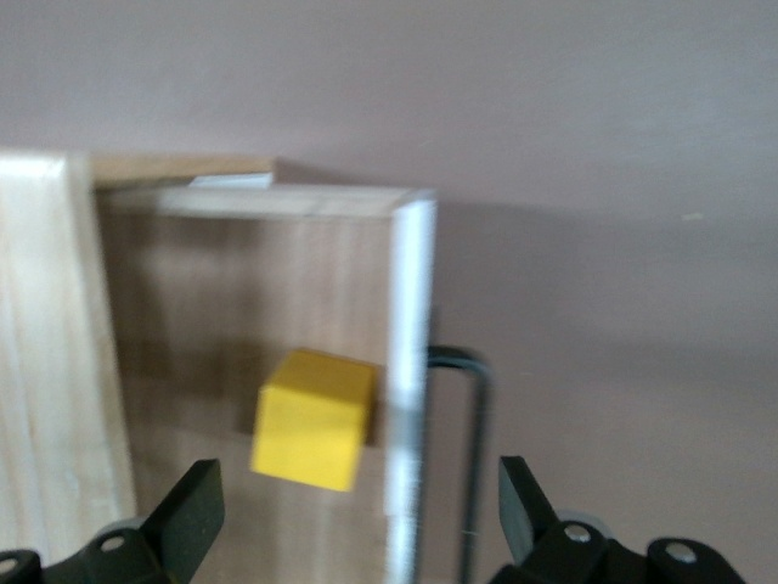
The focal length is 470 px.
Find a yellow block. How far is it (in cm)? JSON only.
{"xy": [317, 396], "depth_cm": 20.4}
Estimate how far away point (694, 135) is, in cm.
32.5
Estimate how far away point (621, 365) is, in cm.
37.7
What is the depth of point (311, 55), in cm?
34.7
